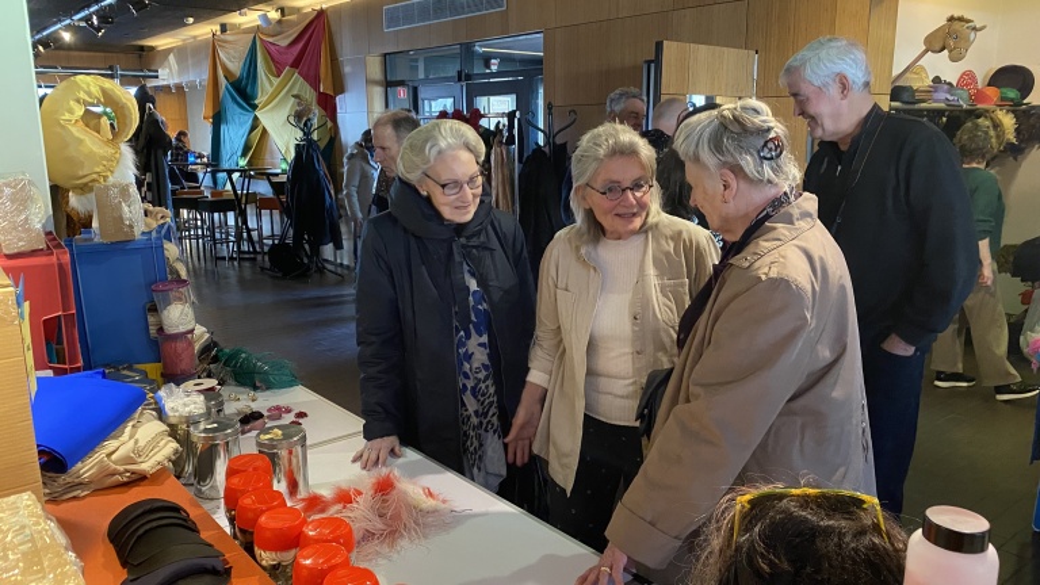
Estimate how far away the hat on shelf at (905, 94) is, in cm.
449.8
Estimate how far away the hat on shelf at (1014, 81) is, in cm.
536.7
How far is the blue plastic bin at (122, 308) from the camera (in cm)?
209.8
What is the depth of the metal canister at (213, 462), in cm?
151.1
